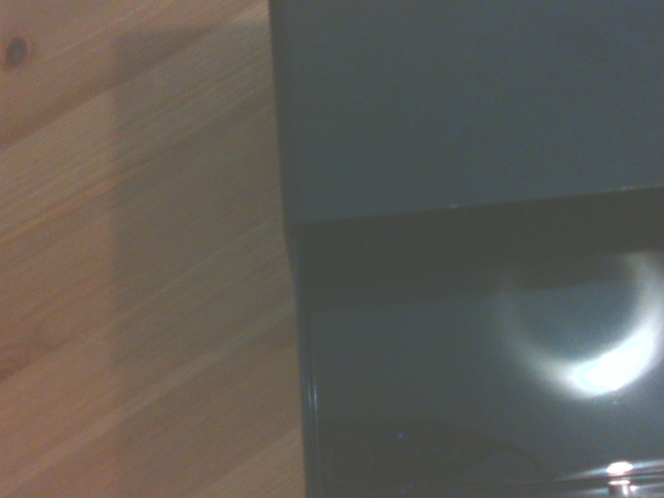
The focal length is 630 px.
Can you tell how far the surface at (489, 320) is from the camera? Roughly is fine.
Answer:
27 centimeters
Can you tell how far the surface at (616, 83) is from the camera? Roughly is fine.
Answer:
16 centimeters
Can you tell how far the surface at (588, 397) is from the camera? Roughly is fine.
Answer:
26 centimeters
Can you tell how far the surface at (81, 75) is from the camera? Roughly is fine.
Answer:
34 centimeters
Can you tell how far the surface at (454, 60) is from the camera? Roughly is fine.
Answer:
16 centimeters
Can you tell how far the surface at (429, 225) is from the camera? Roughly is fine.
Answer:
16 centimeters
